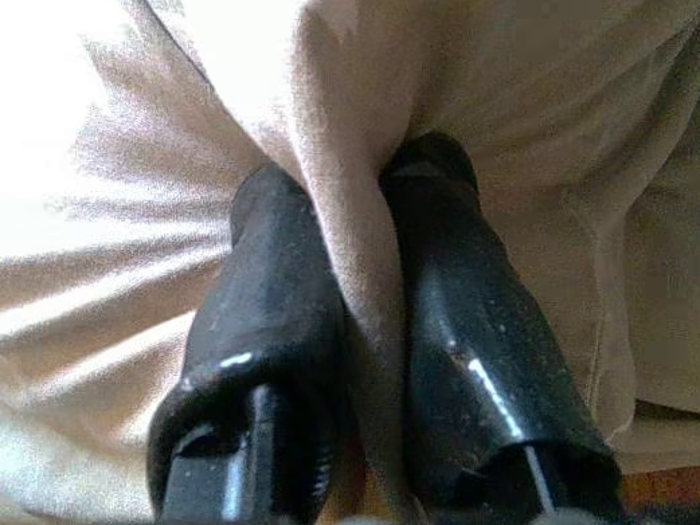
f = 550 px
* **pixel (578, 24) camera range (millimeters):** 82
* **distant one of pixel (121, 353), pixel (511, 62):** pixel (121, 353)
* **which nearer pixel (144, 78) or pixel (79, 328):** pixel (144, 78)
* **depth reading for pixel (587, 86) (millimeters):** 94
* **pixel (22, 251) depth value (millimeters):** 102
